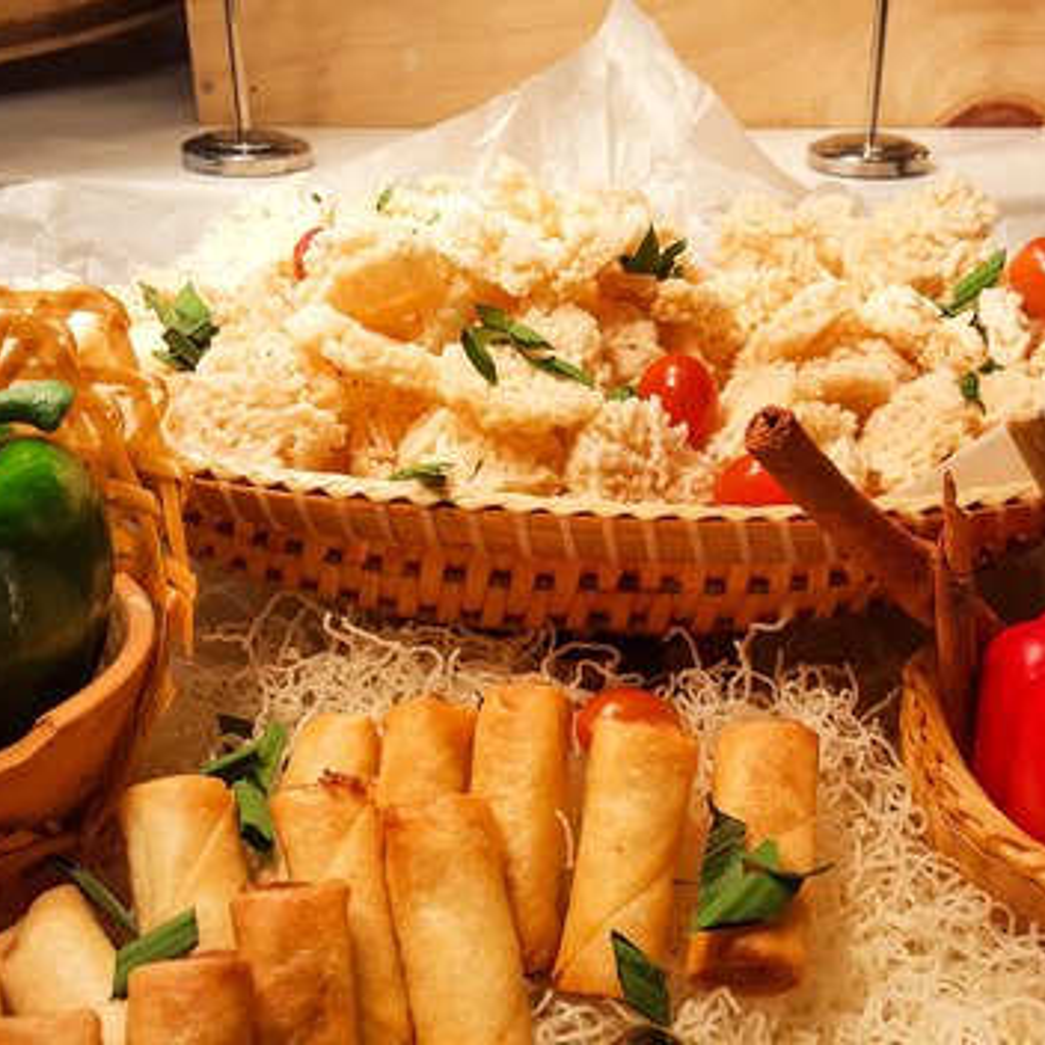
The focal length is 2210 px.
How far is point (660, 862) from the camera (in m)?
0.521
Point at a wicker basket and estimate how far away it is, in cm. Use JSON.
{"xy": [642, 544], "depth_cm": 59.9}
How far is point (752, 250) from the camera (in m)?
0.747
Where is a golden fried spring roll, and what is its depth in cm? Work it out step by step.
Position in the image: (526, 806)
Endpoints: (518, 684), (538, 972)
Span in the image = √((538 − 518)² + (972 − 684)²) = 289 px
Actual span ≈ 7.0 cm
Distance from the camera = focal length × actual span ÷ span in the image = 2210 × 7.0 ÷ 289 = 53.5 cm
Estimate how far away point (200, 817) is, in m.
0.522
